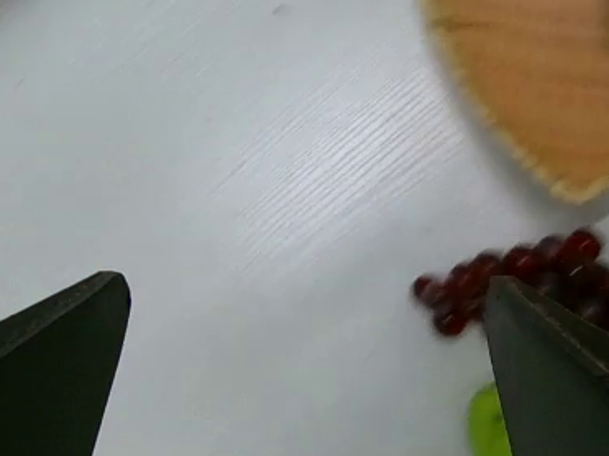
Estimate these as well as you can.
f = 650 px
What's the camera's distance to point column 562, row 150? 35.3 cm
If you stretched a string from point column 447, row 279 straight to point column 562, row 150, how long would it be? 9.9 cm
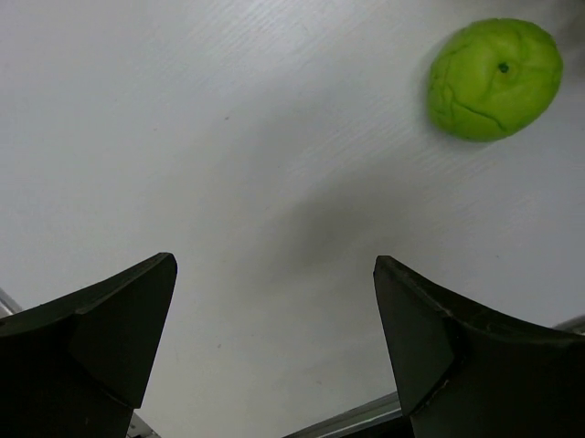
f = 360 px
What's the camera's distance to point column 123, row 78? 26.4 cm
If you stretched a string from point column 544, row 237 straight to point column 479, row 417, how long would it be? 25.7 cm
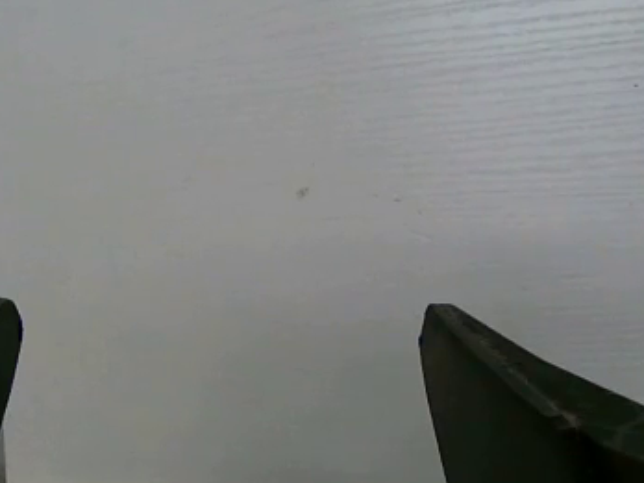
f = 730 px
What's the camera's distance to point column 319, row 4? 29.0 cm
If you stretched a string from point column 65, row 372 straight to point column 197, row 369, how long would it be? 6.6 cm
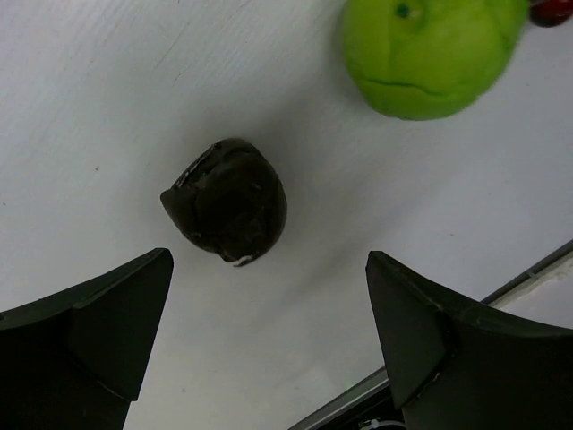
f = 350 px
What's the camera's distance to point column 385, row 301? 12.1 cm
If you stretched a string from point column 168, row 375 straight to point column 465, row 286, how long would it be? 25.6 cm
